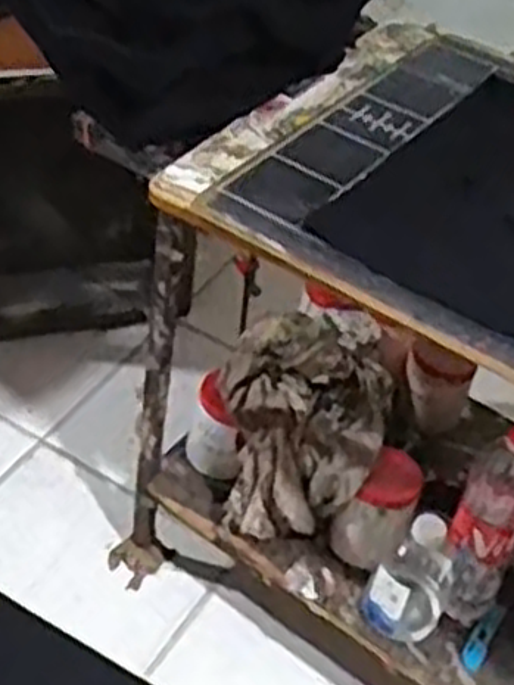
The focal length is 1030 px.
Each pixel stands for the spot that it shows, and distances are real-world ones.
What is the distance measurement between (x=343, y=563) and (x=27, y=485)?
1.950 feet

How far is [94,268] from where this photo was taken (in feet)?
7.034

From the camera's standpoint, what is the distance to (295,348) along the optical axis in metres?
1.487

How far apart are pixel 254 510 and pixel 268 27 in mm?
650

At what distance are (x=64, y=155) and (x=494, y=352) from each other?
1112 mm

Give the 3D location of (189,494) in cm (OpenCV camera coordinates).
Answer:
(-10.2, 22.5, 156.4)

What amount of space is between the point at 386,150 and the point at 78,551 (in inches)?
32.92

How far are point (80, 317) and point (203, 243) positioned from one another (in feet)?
0.959

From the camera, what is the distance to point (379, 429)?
1.465 meters

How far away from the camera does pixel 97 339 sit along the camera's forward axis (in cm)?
203.1

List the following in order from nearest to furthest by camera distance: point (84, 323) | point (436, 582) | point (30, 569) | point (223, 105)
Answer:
point (223, 105), point (436, 582), point (30, 569), point (84, 323)

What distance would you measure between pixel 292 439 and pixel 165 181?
44.2cm

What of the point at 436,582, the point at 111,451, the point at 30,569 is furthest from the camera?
the point at 111,451

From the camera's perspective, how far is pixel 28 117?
1.749m

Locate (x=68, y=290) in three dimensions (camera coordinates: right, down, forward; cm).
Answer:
(-39.4, -10.7, 214.1)

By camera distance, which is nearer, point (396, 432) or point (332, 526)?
point (332, 526)

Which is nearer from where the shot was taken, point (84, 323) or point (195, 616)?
point (195, 616)

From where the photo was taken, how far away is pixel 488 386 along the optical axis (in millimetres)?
2056

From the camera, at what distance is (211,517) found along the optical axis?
5.076 ft

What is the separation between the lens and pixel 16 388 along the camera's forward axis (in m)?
1.933

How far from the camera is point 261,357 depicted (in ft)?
4.840

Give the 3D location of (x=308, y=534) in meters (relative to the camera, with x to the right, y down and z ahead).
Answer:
(0.069, 0.262, 1.460)

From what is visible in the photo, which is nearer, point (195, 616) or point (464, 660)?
point (464, 660)
